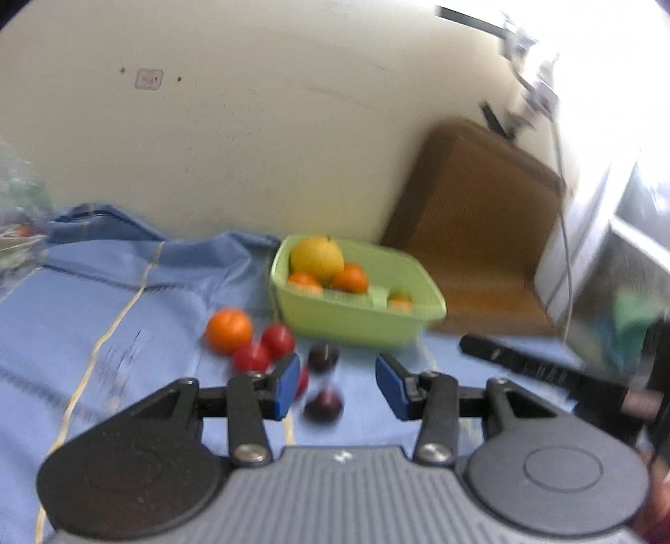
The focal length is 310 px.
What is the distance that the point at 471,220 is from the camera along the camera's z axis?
0.435m

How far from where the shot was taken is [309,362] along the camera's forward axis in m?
0.250

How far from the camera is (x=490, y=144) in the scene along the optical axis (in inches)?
14.64

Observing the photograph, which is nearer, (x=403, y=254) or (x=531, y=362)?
(x=531, y=362)

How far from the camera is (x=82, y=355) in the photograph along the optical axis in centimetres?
17.3

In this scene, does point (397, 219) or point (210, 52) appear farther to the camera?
point (397, 219)

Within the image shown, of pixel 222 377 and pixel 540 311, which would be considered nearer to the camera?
pixel 222 377

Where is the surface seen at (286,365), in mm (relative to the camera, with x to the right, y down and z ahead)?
(-23, 32, 125)

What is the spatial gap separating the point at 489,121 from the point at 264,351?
42.8cm

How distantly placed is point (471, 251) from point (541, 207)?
175mm

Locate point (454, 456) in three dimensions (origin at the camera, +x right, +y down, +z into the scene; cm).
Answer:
(2.4, 3.7, 5.8)

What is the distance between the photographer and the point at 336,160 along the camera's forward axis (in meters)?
0.363

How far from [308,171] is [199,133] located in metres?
0.143

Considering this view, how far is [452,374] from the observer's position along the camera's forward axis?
0.299 metres

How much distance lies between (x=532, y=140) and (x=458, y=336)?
0.359m

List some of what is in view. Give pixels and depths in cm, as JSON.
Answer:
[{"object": "big yellow citrus", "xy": [317, 257], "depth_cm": 35.1}]

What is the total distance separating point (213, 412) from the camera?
0.089m

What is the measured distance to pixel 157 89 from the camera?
250mm
